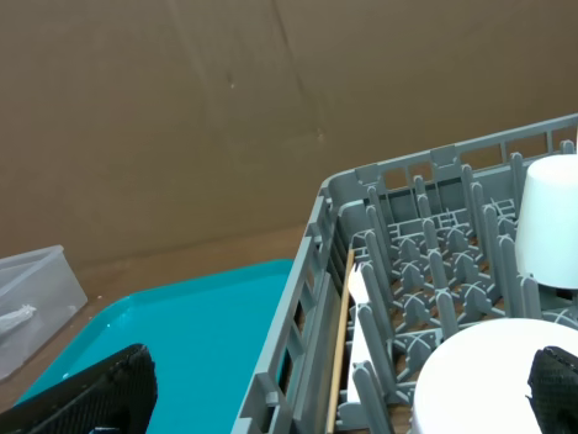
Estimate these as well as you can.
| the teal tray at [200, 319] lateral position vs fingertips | 179 millimeters to the left |
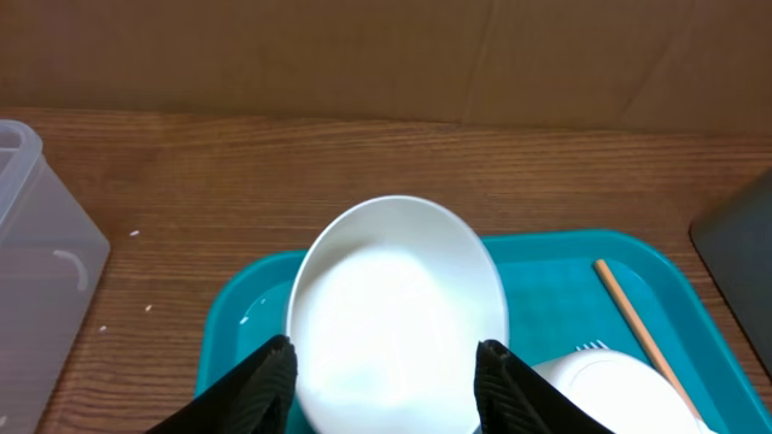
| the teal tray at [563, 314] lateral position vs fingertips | 115 millimeters to the right |
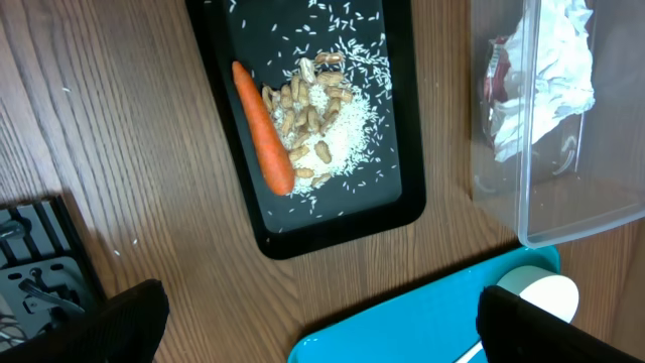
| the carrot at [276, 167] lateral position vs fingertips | 47 millimeters to the left |
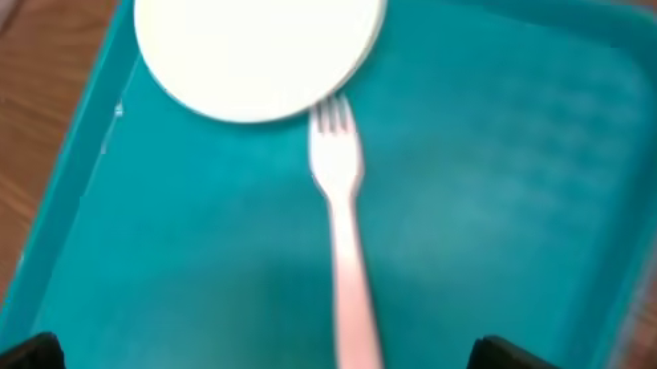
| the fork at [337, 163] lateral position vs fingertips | 37 millimeters to the right |
